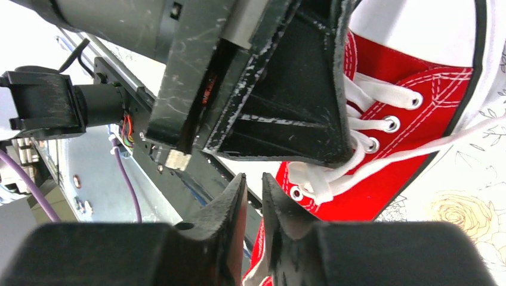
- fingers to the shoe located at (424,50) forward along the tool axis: 3.4 centimetres
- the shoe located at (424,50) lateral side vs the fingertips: right
